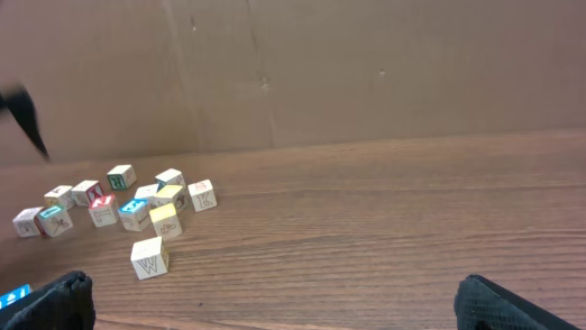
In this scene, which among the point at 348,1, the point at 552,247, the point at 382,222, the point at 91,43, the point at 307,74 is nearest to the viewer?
the point at 552,247

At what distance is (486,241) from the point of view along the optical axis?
367 mm

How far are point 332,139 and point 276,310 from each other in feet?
1.199

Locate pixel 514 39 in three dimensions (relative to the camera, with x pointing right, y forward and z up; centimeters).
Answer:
(31.6, 52.2, 17.9)

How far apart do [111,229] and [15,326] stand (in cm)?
46.7

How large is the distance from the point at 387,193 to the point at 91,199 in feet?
1.436

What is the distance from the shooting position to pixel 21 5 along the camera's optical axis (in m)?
0.628

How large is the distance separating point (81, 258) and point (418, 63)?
53.7 centimetres

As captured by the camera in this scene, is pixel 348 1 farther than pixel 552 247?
Yes

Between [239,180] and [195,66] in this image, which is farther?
[195,66]

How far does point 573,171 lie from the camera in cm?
45.5

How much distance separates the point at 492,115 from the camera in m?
0.573

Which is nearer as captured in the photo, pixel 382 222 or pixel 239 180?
pixel 382 222

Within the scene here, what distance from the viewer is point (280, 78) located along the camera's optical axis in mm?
604

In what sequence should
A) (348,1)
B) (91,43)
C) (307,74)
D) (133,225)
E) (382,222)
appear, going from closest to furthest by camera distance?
1. (382,222)
2. (133,225)
3. (348,1)
4. (307,74)
5. (91,43)

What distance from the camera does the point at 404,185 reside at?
0.482 metres

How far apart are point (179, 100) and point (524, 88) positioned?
56.3 cm

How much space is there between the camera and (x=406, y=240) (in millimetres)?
386

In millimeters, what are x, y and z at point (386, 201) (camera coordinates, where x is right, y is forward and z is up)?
(116, 456, -45)

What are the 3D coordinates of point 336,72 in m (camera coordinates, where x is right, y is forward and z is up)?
(0.069, 0.584, 0.149)

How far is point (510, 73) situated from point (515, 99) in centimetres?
4.2

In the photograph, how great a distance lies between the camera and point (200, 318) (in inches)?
13.01

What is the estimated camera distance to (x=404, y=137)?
0.613 meters
